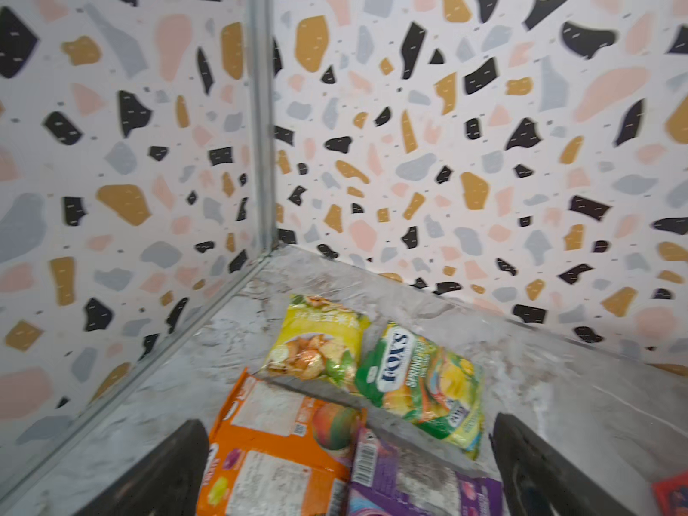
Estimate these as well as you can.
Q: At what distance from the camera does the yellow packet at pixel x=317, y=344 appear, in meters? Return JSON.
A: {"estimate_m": 0.350}
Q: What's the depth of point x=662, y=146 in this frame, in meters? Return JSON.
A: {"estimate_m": 0.350}
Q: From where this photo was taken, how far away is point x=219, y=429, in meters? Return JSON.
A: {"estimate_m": 0.276}
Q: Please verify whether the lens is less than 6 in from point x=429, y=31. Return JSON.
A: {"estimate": false}
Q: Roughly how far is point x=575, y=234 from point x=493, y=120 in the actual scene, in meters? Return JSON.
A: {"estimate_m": 0.203}
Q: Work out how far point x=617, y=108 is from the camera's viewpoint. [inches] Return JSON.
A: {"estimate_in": 13.7}
